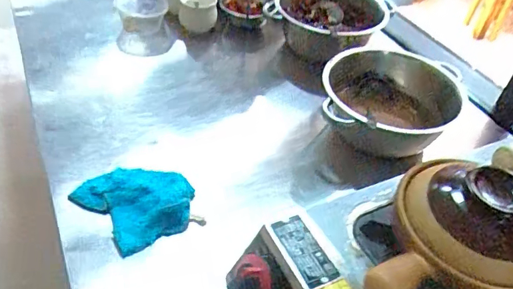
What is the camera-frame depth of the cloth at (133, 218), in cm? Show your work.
Edge pixels: (68, 196), (194, 196)
Real size parallel to the image plane ~ 18.6 cm
Size in pixels = 194 - 68 = 126 px
Focal length ~ 460 px
Depth = focal length * real size / size in pixels = 460 * 18.6 / 126 = 67.9 cm
